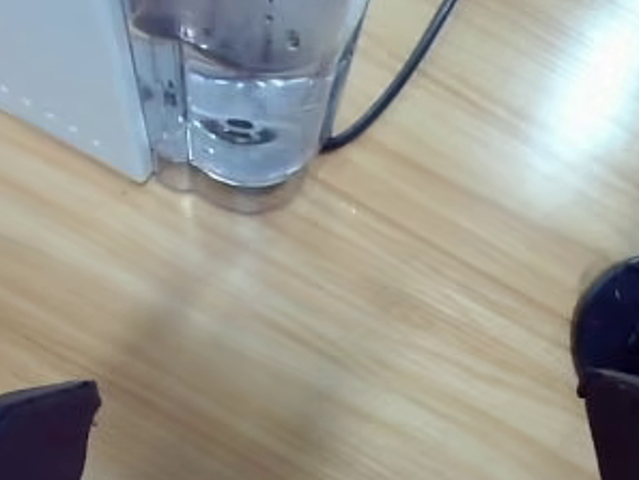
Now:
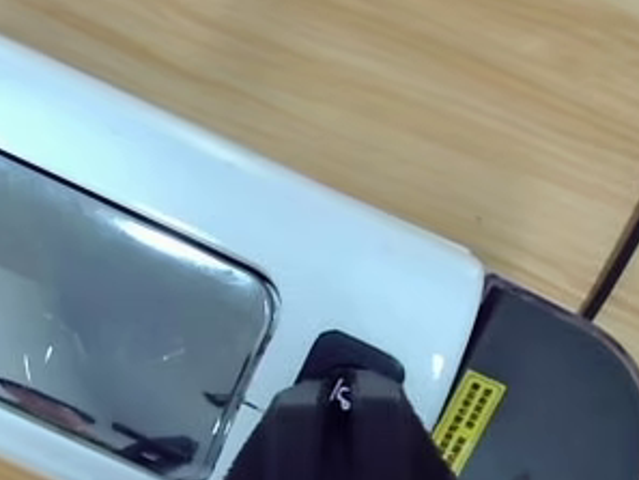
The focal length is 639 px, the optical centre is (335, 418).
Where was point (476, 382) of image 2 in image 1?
out of view
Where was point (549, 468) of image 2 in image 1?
out of view
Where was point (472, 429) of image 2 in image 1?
out of view
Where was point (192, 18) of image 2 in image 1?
out of view
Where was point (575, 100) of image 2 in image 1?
out of view
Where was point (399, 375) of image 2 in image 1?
out of view
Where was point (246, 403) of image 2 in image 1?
out of view
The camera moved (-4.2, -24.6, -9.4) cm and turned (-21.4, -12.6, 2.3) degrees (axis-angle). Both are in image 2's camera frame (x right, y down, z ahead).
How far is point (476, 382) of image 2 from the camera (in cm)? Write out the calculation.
Match in image 1: out of view, so can't triangulate
Depth ≈ 18.3 cm
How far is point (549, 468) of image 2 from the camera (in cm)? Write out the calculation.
Match in image 1: out of view, so can't triangulate
Depth ≈ 18.6 cm
